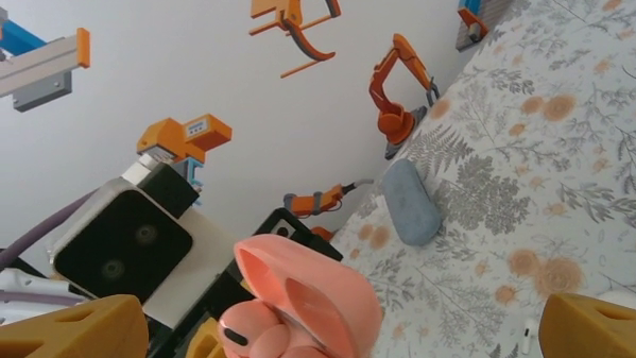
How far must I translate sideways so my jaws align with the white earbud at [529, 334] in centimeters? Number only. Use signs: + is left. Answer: -17.6
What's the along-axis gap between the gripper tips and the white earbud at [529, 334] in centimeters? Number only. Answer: 21.0
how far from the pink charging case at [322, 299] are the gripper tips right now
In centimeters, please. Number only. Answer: 1.0
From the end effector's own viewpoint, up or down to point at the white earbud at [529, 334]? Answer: down
